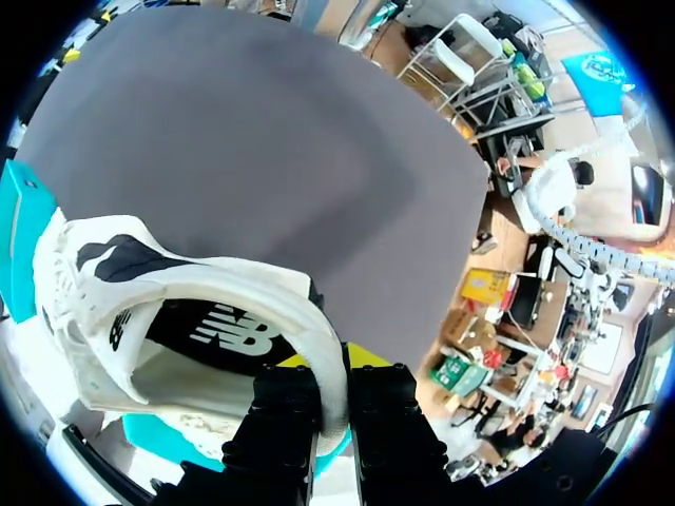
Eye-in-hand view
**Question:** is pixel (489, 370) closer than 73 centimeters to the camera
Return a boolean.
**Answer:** false

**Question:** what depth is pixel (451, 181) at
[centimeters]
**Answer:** That's 48.3 centimeters.

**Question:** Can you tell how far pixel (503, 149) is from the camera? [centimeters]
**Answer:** About 102.7 centimeters from the camera.

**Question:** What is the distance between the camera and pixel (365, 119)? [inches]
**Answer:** I'd estimate 15.6 inches.

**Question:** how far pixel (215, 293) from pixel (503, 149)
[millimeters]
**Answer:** Close to 1659 millimeters.

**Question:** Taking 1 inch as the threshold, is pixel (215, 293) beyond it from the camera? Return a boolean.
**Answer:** true

